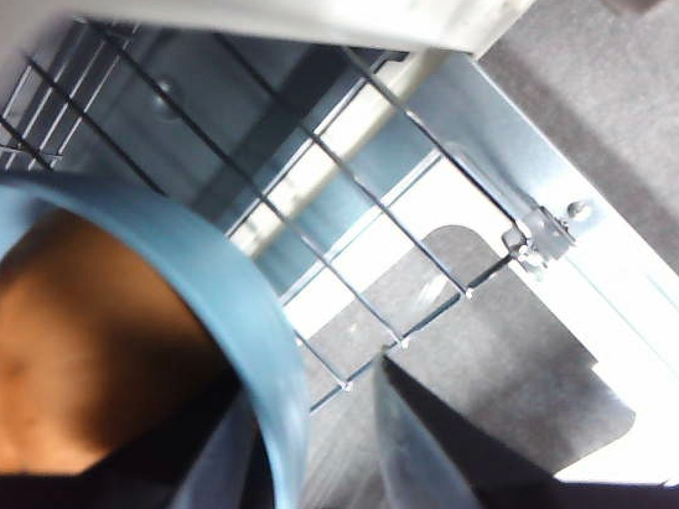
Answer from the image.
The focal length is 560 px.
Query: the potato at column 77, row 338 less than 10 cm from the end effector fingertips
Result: Yes
